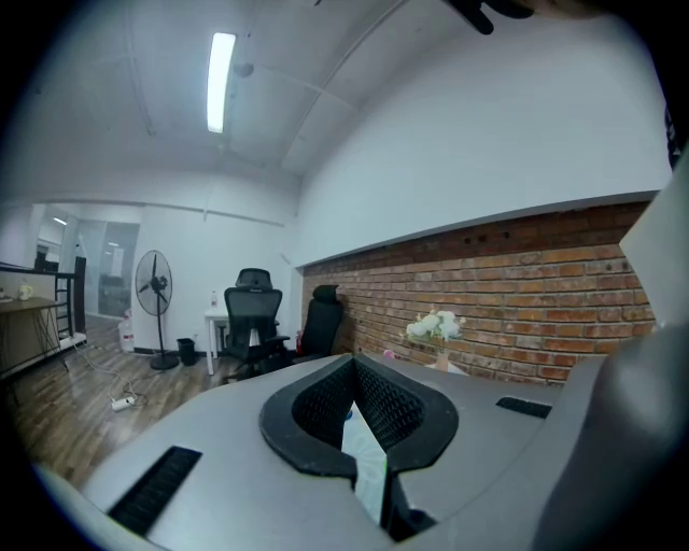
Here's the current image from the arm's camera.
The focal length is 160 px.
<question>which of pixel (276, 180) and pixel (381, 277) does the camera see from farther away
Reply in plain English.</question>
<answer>The farther one is pixel (276, 180).</answer>
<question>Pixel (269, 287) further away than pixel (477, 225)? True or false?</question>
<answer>True</answer>
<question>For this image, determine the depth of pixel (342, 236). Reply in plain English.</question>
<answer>Maybe 142 centimetres.</answer>
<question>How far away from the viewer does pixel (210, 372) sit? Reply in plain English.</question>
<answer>Estimated at 140 centimetres.</answer>
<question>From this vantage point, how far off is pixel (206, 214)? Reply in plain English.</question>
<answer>Around 189 centimetres.</answer>
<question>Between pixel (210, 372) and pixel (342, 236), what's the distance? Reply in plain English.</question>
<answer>That's roughly 220 centimetres.</answer>
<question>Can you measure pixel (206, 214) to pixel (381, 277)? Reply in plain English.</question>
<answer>About 265 centimetres.</answer>
